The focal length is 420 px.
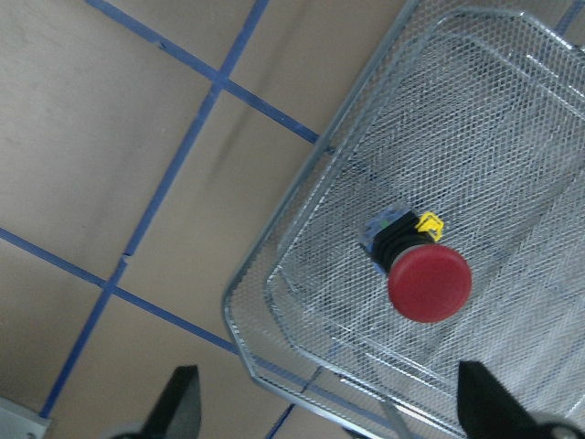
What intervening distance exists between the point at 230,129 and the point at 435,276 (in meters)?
0.259

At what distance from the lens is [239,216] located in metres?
0.420

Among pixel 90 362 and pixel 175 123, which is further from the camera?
pixel 90 362

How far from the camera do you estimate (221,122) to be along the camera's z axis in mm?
393

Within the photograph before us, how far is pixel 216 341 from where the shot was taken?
0.462 m

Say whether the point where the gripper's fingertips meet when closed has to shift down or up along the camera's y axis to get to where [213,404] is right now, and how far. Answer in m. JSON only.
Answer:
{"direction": "down", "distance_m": 0.153}

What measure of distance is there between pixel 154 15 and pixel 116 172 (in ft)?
0.476

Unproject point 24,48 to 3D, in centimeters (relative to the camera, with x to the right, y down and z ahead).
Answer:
(-23.5, -15.0, 36.9)

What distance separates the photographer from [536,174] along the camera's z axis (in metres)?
0.395

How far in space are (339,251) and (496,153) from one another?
0.170 metres

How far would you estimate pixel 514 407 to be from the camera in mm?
113

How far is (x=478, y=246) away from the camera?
41.6cm

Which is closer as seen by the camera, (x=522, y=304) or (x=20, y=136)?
(x=20, y=136)

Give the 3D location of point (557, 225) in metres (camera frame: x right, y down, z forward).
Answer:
(0.255, 0.005, 0.411)

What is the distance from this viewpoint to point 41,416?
0.486 meters

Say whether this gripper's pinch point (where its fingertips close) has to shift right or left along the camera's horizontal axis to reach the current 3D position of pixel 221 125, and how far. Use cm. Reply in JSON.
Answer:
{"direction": "left", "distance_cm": 7.9}

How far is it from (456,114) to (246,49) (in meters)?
0.195

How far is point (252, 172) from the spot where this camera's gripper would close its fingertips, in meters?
0.273

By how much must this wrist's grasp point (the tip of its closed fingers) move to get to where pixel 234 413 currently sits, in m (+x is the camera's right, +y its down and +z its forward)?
(-0.081, 0.166, 0.331)

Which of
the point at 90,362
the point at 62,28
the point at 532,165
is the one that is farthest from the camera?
the point at 90,362

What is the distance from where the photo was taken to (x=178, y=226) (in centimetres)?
42.2

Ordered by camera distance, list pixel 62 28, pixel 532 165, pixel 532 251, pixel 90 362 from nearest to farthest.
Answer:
pixel 62 28
pixel 532 165
pixel 532 251
pixel 90 362

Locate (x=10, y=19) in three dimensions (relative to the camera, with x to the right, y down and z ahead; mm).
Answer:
(-242, -172, 361)

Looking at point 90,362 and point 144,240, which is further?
point 90,362

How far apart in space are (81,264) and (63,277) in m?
0.025

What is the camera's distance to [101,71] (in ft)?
1.235

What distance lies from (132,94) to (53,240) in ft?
0.552
